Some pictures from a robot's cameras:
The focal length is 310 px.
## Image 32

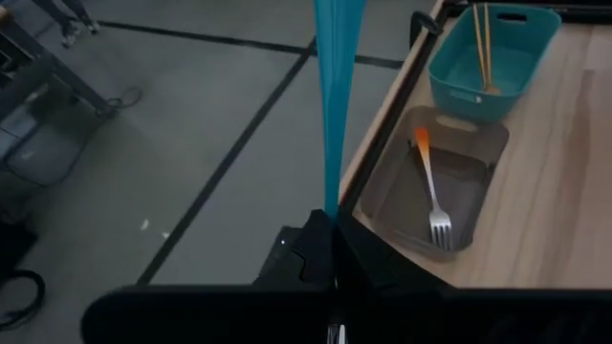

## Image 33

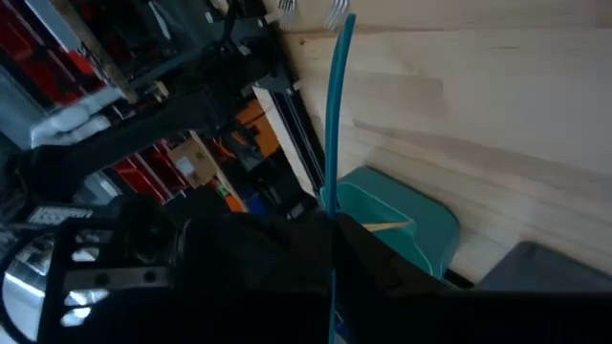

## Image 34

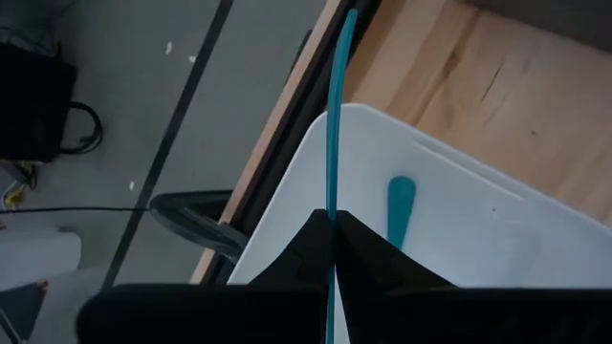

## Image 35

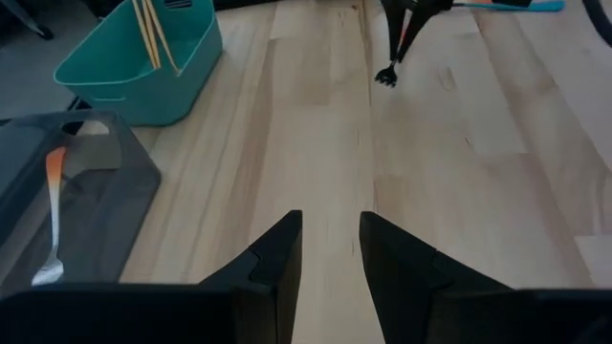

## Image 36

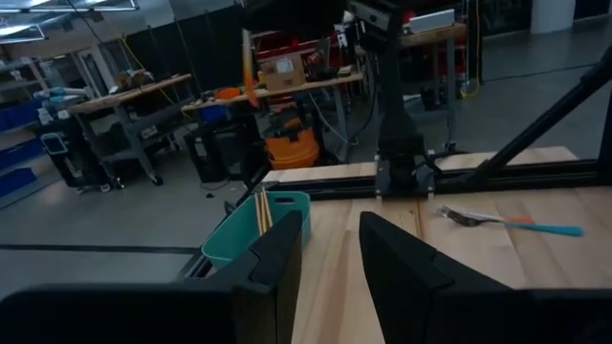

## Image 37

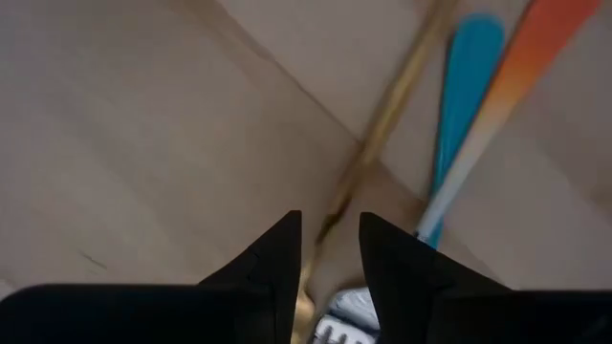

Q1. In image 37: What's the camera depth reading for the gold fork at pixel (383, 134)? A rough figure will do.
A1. It's roughly 12 centimetres from the lens.

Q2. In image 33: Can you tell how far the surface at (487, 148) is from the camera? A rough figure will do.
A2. It's roughly 30 centimetres from the lens.

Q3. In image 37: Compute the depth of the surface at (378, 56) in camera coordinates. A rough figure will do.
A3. Roughly 12 centimetres.

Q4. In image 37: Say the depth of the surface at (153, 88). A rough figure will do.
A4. Depth: 12 centimetres.

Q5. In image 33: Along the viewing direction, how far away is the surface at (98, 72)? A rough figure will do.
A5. The surface at (98, 72) sits about 200 centimetres away.

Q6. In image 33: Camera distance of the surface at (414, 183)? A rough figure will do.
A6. That's 43 centimetres.

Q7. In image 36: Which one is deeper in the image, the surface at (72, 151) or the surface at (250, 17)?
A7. That's the surface at (72, 151).

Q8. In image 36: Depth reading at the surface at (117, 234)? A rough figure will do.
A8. About 262 centimetres.

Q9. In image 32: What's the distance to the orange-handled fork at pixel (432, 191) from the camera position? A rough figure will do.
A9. The depth is 44 centimetres.

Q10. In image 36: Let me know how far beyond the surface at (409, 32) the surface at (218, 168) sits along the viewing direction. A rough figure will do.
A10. Close to 79 centimetres.

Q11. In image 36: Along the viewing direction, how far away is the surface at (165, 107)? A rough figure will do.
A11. I'd say 381 centimetres.

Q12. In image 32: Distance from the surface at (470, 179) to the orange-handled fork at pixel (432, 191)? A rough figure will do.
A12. Close to 7 centimetres.

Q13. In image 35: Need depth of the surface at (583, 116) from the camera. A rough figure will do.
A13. 28 centimetres from the camera.

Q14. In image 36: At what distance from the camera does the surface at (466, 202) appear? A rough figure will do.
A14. It's 61 centimetres away.

